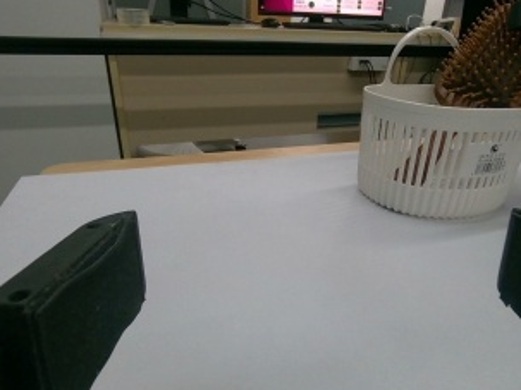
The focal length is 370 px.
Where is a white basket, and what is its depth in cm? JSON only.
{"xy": [441, 153], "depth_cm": 30.4}
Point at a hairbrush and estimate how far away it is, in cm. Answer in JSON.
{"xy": [504, 59], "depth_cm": 32.6}
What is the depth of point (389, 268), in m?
0.267
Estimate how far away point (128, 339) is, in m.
0.200
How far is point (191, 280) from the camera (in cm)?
24.6
